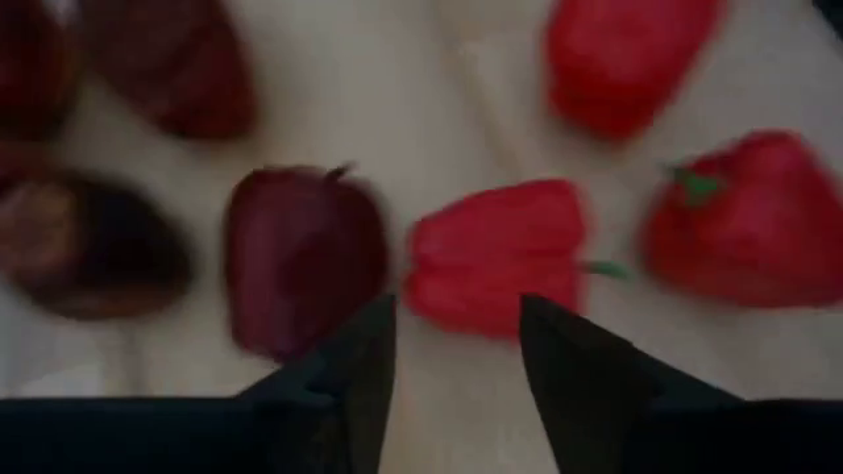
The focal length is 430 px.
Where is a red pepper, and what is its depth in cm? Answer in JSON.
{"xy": [742, 244], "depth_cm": 16.6}
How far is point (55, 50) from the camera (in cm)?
22.9
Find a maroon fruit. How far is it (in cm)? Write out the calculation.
Location: (306, 242)
Opposite edges: (227, 264), (386, 264)
Size in the image = 386 - 227 = 159 px
True size ≈ 6.1 cm
Depth = focal length · true size / size in the image = 430 · 6.1 / 159 = 16.5 cm
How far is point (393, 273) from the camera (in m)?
0.215
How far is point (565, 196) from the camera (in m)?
0.170
